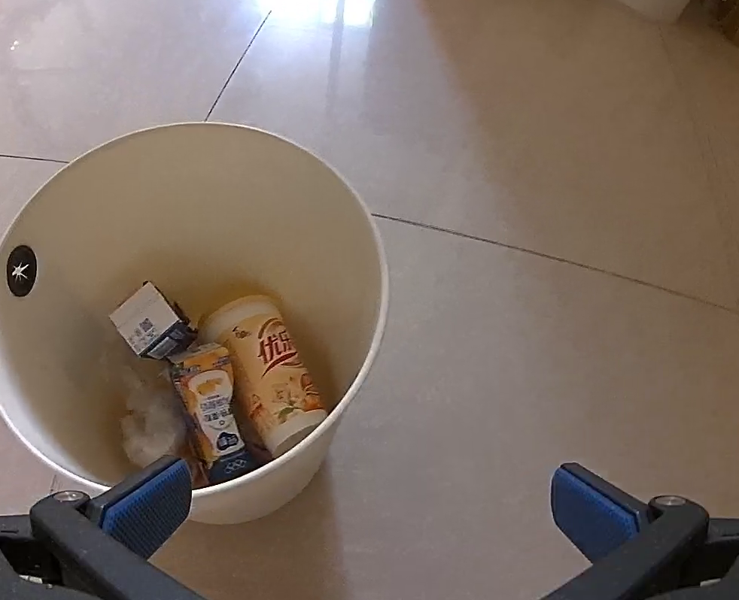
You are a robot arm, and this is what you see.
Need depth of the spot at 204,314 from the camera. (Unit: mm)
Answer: 468 millimetres
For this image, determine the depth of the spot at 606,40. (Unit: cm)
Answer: 96.8 centimetres
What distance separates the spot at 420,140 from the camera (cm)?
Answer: 73.4 centimetres
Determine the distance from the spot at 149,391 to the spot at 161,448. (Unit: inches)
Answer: 2.1 inches
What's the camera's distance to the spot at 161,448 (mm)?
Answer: 406 millimetres
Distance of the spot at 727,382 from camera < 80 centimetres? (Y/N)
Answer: Y
